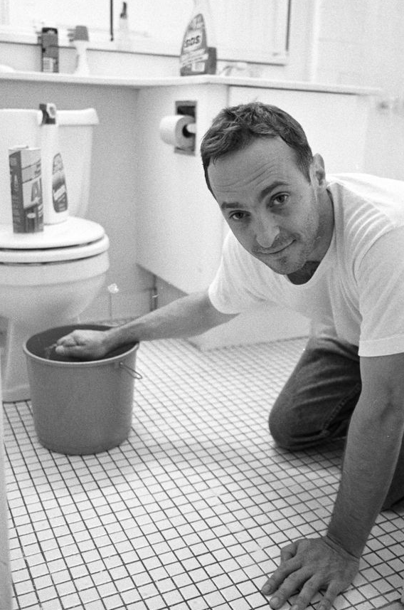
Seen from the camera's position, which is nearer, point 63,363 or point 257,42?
point 63,363

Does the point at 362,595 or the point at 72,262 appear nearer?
the point at 362,595

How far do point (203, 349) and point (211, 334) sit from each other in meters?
0.05

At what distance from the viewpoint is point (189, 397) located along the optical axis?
1.65 meters

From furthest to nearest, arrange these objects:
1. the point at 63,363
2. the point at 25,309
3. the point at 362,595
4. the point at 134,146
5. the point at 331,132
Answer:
the point at 134,146 > the point at 331,132 > the point at 25,309 > the point at 63,363 > the point at 362,595

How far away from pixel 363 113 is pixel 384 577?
1273mm

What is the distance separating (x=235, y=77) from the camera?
162 cm

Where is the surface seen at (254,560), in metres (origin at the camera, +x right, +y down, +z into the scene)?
(0.09, 0.42, 1.04)

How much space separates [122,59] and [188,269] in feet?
2.44

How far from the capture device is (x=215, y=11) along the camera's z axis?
209 centimetres

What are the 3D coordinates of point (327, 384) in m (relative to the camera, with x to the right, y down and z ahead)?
(0.27, 0.17, 1.35)

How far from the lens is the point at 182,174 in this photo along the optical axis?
1825 mm

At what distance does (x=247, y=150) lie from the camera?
2.98 ft

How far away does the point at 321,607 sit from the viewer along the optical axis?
0.92 meters

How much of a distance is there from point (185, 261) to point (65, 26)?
828mm

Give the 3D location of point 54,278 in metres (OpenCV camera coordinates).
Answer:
(-0.34, -0.06, 1.44)

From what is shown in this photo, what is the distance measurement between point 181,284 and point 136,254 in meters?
0.36

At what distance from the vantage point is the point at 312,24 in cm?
219

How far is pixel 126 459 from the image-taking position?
1.35m

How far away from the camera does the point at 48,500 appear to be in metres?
1.21

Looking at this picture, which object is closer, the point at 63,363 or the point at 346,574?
the point at 346,574

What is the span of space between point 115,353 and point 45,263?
27 centimetres

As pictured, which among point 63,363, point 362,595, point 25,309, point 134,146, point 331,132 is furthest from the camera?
point 134,146
